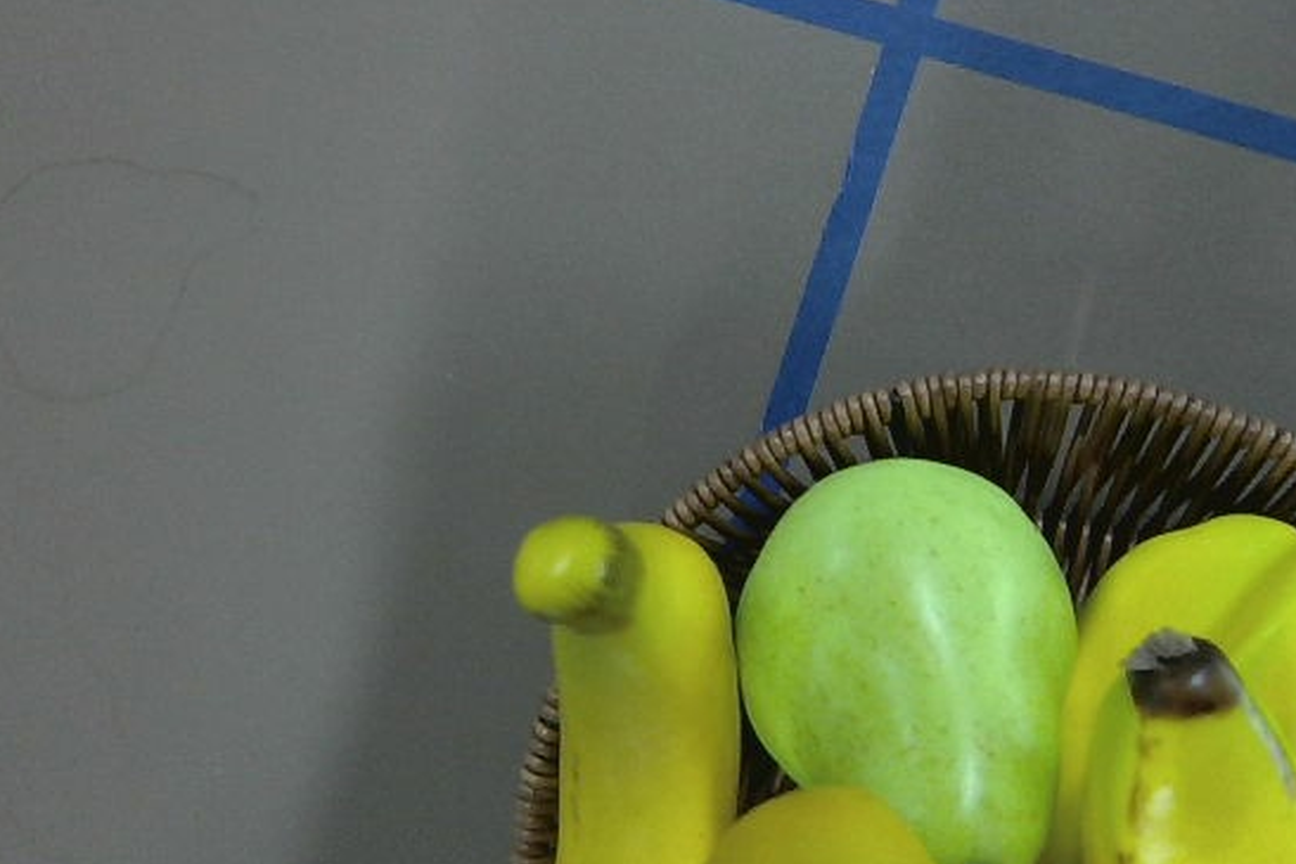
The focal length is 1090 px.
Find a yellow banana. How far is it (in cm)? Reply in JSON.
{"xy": [629, 595], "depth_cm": 18.3}
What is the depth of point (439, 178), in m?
0.295
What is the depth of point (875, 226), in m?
0.283
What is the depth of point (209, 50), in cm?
30.0
